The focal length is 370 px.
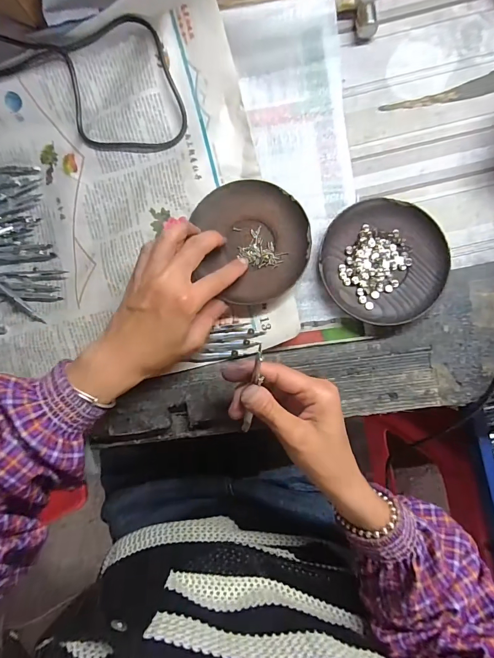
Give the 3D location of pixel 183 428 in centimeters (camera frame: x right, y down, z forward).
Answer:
(-6.3, 9.9, 36.2)

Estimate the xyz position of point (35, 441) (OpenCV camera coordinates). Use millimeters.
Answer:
(-157, 84, 271)

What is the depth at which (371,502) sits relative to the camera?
0.291m

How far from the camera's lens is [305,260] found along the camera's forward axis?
13.59 inches

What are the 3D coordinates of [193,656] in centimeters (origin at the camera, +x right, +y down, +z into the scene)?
(-3.9, 23.6, 26.4)

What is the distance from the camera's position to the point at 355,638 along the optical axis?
0.315 m

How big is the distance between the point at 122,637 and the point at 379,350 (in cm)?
31.3

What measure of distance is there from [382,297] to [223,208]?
0.177m

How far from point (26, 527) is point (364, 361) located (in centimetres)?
32.4

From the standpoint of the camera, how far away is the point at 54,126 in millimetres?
372

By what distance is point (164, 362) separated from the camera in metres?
0.307

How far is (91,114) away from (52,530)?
997 mm

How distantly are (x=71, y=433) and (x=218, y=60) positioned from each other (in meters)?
0.362

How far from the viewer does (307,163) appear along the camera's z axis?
363 mm

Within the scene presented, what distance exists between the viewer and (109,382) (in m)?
0.294

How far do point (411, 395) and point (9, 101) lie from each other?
1.620 feet

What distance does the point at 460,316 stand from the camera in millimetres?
350

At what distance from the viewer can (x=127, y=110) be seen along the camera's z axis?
35.8 centimetres
